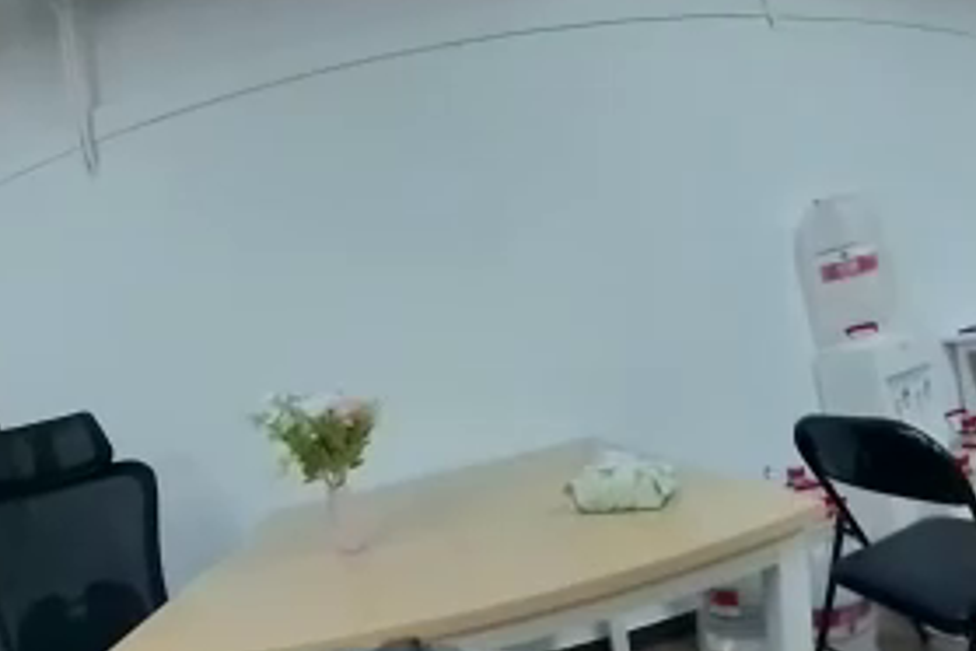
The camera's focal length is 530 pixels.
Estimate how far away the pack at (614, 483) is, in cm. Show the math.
True span ≈ 17.1 cm
Endpoints: (571, 483), (680, 483)
Span in the image = 680 - 571 = 109 px
Distance from the camera = focal length · true span / span in the image = 530 · 17.1 / 109 = 83.1 cm
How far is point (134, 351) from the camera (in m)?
1.548
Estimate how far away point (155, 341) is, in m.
1.550
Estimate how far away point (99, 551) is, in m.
1.096
